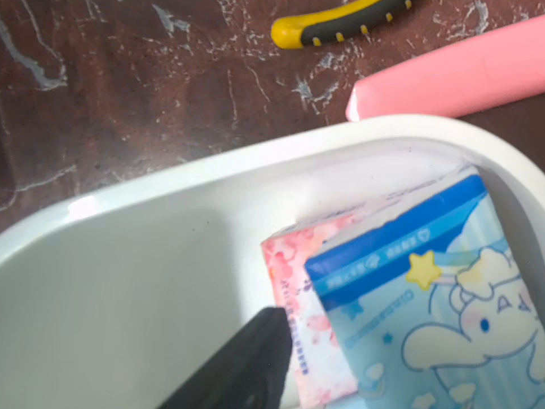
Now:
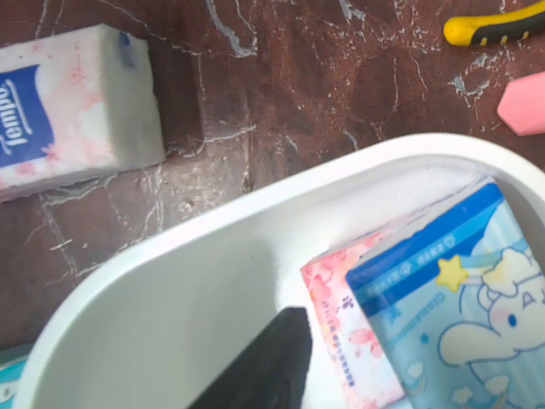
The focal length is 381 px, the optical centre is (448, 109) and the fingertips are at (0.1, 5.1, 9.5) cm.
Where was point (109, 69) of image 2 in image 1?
out of view
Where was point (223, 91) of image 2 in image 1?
[32, 132]
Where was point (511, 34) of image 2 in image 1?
[346, 30]
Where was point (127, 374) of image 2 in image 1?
out of view
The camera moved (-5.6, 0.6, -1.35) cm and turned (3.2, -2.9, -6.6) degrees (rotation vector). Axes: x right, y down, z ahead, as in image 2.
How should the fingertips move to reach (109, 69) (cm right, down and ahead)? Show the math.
Match in image 1: out of view, so can't triangulate
Estimated depth: about 14.7 cm
Right of the camera = (x - centre x) * depth / focal length = (109 - 448) * 14.7 / 381 = -13.1 cm
Down from the camera = (y - centre y) * depth / focal length = (69 - 109) * 14.7 / 381 = -1.5 cm
Offset = (right, down, depth) - fingertips = (-13.1, -1.5, 14.7) - (0.1, 5.1, 9.5) = (-13.2, -6.6, 5.2) cm
Between the fingers? no
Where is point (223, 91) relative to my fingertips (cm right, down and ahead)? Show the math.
Match in image 1: (32, 132)
Lens distortion: small
Without the rotation = (32, 132) rotated by (-3.2, 2.9, 6.6) degrees = (70, 107)
Disparity in x = 70 - 223 = -153 px
Pixels from centre = 70 - 448 = -378 px
Depth = (focal length * move right - pixels from centre * move ahead) / disparity = (381 * (-5.6) - (-378) * (-1.35)) / (-153) = (-2133.6 - 510.3) / (-153) = -2643.9 / (-153) = 17.3 cm
Right of the camera = (x - centre x) * depth / focal length = (223 - 448) * 17.3 / 381 = -10.2 cm
Down from the camera = (y - centre y) * depth / focal length = (91 - 109) * 17.3 / 381 = -0.8 cm
Offset = (right, down, depth) - fingertips = (-10.2, -0.8, 17.3) - (0.1, 5.1, 9.5) = (-10.3, -5.9, 7.8) cm
Between the fingers? no
